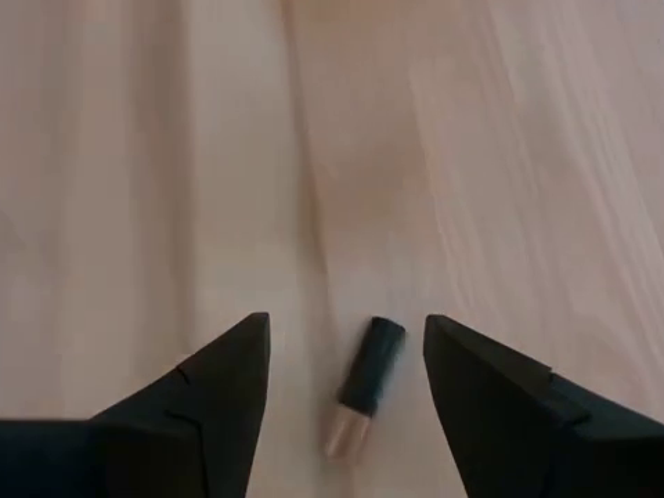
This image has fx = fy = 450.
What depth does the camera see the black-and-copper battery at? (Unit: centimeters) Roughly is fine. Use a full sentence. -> Looking through the camera, the black-and-copper battery is about 14 centimetres away.
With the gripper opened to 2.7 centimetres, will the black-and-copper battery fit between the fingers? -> yes
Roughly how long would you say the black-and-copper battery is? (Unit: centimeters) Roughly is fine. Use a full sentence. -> At its longest, the black-and-copper battery measures roughly 5 centimetres.
